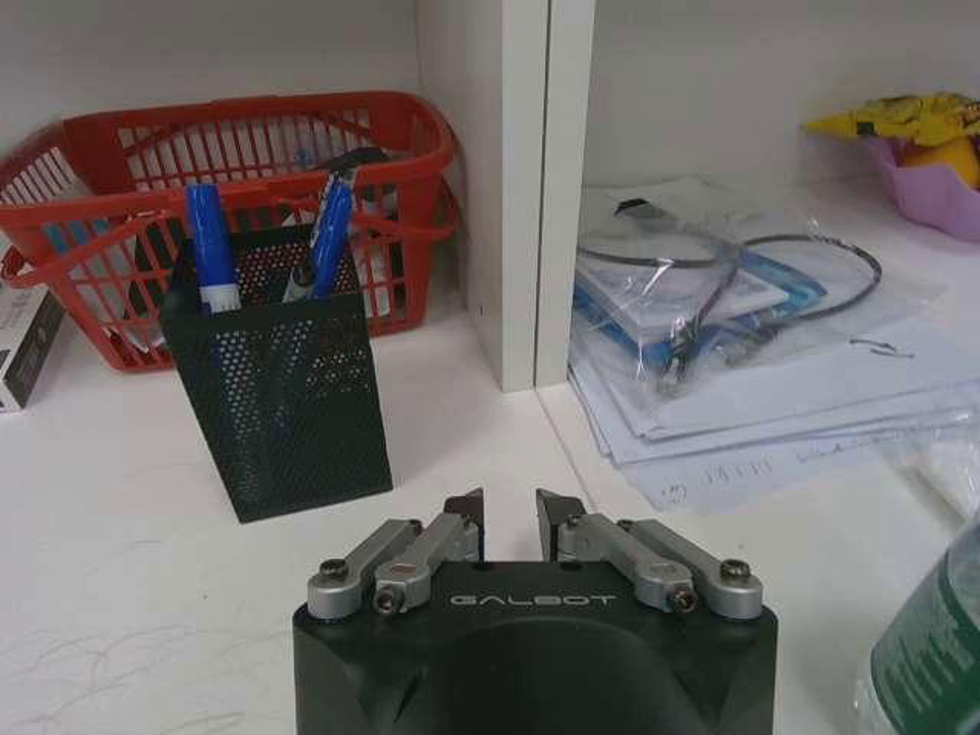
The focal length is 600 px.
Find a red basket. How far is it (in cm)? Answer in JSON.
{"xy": [103, 251], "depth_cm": 28.9}
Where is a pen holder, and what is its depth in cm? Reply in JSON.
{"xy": [277, 375], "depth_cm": 23.2}
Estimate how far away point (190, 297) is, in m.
0.24
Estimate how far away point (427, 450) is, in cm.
30.8
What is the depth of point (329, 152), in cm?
45.8
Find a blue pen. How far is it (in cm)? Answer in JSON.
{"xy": [212, 251], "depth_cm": 24.9}
